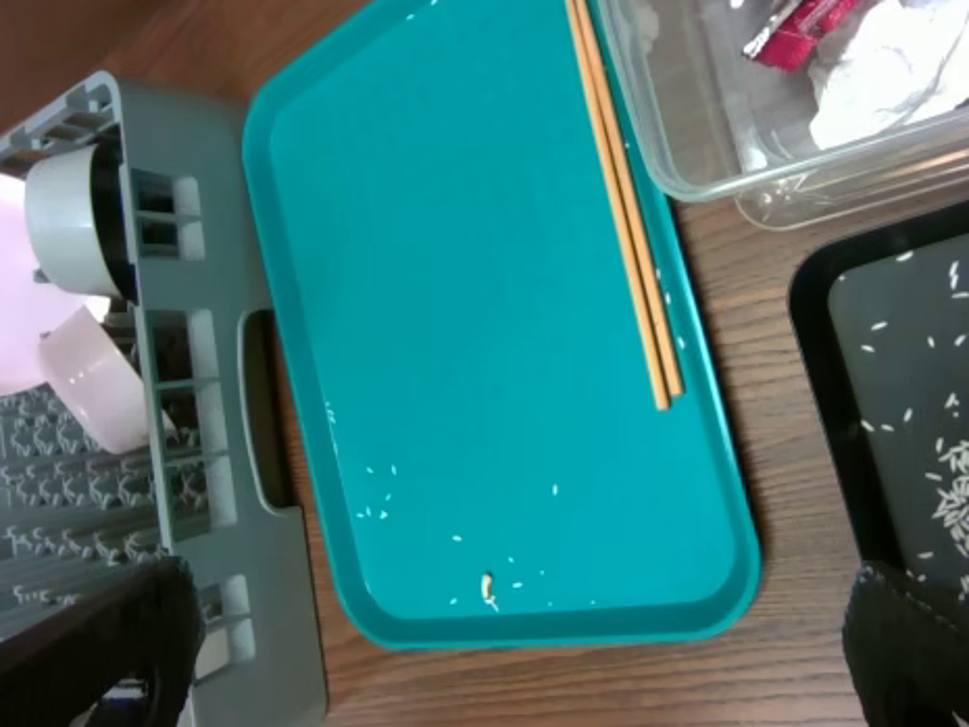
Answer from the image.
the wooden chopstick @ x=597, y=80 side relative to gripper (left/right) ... Right.
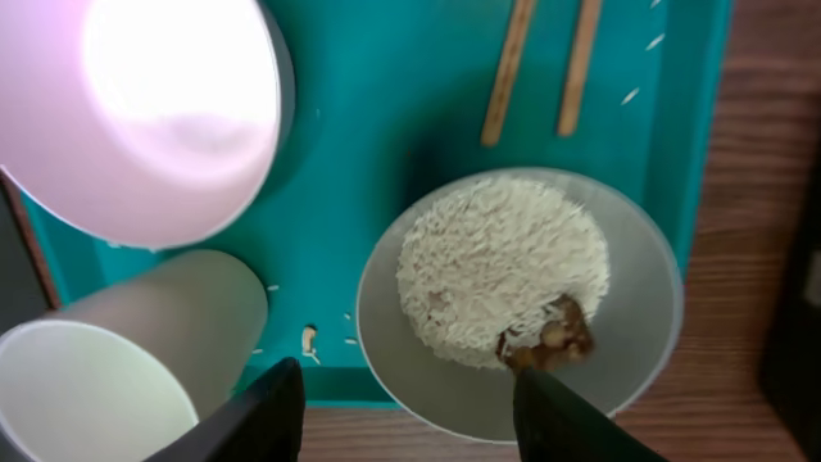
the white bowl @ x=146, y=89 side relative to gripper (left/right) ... Left.
